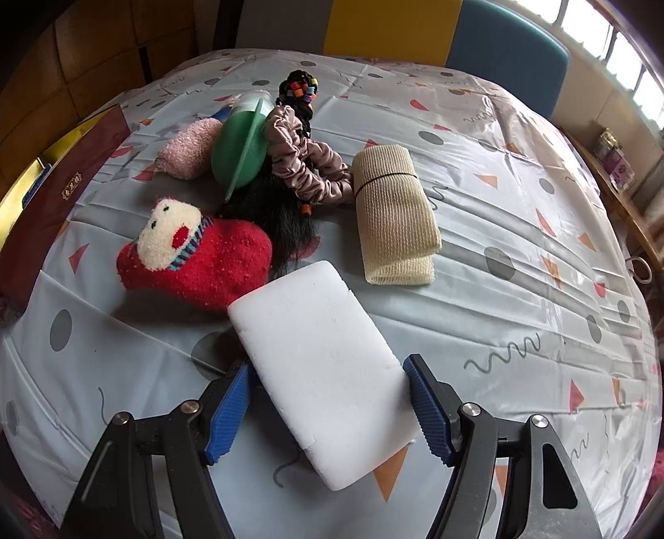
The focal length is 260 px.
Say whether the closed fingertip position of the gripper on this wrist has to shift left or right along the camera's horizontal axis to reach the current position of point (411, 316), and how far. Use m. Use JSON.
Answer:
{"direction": "right", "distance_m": 0.044}

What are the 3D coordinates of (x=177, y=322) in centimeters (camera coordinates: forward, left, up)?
(12.0, 8.3, -1.8)

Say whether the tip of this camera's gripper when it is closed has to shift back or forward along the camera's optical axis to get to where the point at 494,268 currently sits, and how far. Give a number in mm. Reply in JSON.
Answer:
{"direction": "forward", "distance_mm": 29}

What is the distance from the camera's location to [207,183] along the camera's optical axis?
0.17m

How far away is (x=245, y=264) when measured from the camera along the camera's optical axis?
121 mm

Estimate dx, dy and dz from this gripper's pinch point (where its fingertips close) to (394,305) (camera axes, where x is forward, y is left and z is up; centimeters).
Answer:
(0.9, -3.5, 2.7)

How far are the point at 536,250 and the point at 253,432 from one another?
0.838 ft

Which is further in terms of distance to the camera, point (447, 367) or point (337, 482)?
point (447, 367)

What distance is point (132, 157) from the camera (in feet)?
0.61

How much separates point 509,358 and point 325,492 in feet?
0.43

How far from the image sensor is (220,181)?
0.443 feet

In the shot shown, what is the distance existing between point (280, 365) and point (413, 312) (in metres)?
0.08

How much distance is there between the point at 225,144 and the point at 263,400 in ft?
0.46

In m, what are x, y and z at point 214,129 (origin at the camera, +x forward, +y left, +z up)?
(0.151, 0.088, 0.121)

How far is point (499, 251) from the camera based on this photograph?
16.7cm

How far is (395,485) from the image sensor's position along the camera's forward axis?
0.09m

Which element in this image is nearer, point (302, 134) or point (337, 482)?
point (337, 482)

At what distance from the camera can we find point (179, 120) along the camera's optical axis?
0.738 feet

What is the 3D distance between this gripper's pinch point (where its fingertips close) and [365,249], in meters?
0.06

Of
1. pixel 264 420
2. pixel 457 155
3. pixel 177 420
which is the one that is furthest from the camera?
pixel 457 155

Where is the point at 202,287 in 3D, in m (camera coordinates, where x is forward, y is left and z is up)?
(0.112, 0.062, 0.001)

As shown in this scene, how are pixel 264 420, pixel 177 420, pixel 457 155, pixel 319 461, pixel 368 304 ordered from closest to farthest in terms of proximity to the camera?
pixel 177 420 < pixel 319 461 < pixel 264 420 < pixel 368 304 < pixel 457 155

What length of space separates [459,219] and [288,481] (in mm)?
205

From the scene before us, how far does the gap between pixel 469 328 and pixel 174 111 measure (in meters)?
0.42

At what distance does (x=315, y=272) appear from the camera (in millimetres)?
121

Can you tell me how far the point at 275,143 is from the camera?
120mm

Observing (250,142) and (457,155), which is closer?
(250,142)
